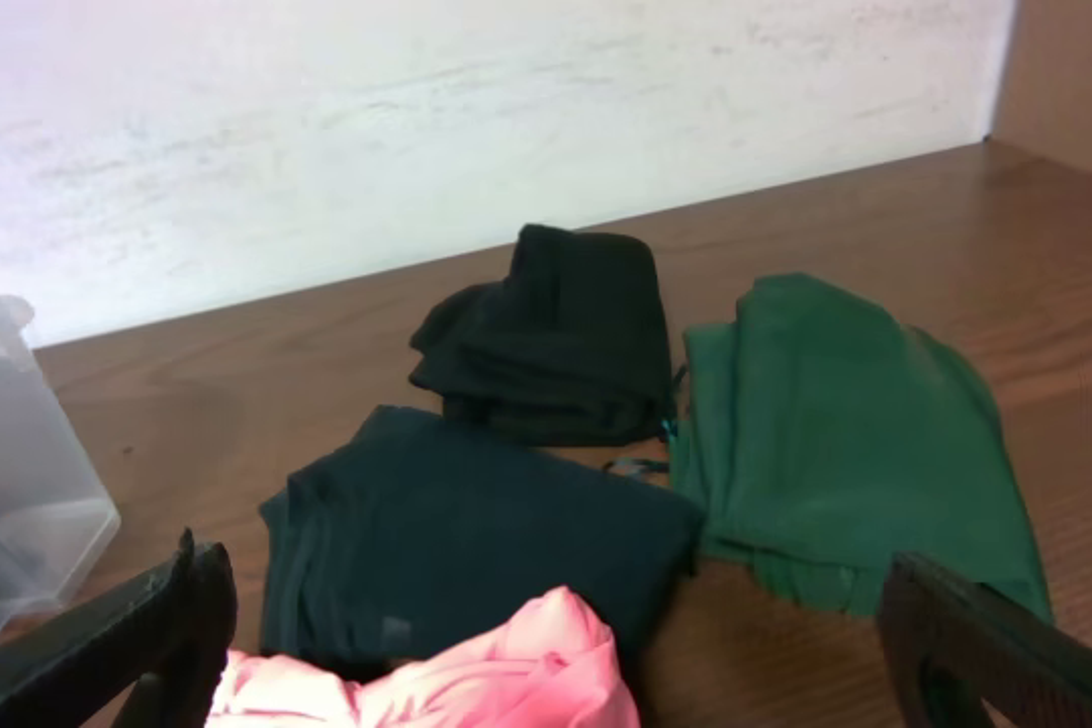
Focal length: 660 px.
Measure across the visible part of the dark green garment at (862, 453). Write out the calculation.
Actual span ≈ 13.7 cm
Endpoints: (859, 613), (866, 302)
Span in the image = √((866 − 859)² + (613 − 302)²) = 311 px
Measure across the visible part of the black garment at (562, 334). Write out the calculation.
Actual span ≈ 16.3 cm
Endpoints: (415, 334), (666, 334)
Span in the image = 666 − 415 = 251 px
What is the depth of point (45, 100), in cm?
50.7
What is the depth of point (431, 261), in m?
0.617
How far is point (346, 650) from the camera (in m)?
0.268
